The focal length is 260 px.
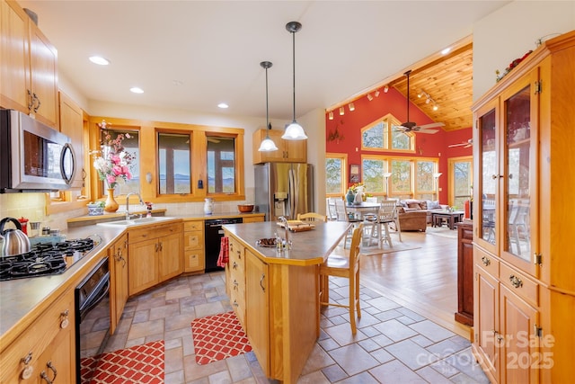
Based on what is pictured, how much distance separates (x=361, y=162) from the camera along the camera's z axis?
8.31m

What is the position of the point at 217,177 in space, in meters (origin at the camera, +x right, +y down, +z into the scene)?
(-1.26, -0.26, 4.66)

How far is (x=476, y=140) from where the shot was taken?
1849mm

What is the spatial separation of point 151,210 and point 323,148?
2.87m

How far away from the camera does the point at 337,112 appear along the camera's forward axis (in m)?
7.82

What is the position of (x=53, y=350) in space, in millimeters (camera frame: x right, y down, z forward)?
(-1015, 686, 1116)

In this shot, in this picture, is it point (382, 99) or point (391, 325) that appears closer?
point (391, 325)

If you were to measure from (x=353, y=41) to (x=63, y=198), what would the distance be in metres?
3.55

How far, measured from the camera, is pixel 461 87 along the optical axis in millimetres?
7715

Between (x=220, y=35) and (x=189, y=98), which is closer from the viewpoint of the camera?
(x=220, y=35)

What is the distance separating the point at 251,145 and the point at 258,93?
1318mm

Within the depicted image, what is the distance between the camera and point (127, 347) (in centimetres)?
212

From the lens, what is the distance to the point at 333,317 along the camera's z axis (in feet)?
8.34

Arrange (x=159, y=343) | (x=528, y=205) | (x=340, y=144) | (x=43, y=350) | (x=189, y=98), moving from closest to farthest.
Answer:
(x=43, y=350)
(x=528, y=205)
(x=159, y=343)
(x=189, y=98)
(x=340, y=144)

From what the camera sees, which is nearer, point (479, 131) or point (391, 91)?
point (479, 131)

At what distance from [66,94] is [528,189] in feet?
12.8

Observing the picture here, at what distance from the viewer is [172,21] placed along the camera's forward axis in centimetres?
201

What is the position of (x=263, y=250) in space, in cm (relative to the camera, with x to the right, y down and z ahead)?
(-16, 40, 174)

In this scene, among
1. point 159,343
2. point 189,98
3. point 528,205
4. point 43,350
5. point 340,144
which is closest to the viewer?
point 43,350

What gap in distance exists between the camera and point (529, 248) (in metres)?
1.25

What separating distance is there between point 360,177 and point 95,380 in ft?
25.2

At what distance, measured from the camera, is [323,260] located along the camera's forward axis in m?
1.59

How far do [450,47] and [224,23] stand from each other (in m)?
2.05
